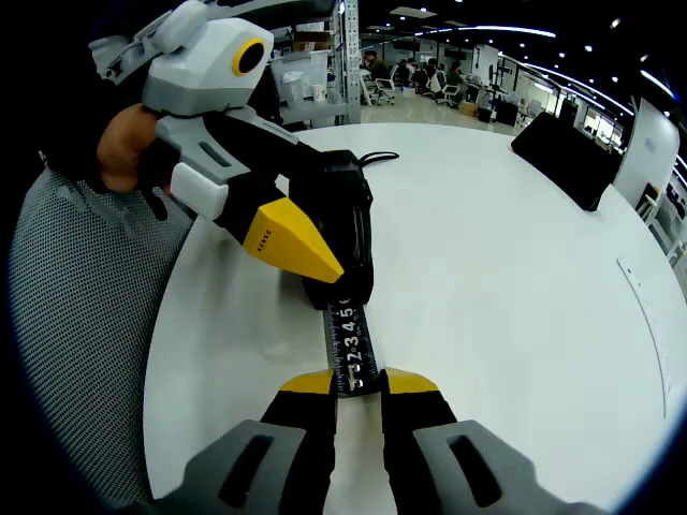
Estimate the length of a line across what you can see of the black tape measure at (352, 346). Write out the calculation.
Real size ≈ 2.3 cm
Edge pixels: (331, 351), (371, 343)
Apparent size = √((371 - 331)² + (351 - 343)²) = 41 px
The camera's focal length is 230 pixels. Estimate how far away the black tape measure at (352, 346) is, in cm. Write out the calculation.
Distance from the camera = focal length · real size / apparent size = 230 · 2.3 / 41 = 12.9 cm
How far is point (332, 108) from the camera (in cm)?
76.6
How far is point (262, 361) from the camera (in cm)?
13.0
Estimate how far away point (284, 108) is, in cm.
80.8
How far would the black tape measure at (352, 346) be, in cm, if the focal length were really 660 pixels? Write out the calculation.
Distance from the camera = focal length · real size / apparent size = 660 · 2.3 / 41 = 37.0 cm
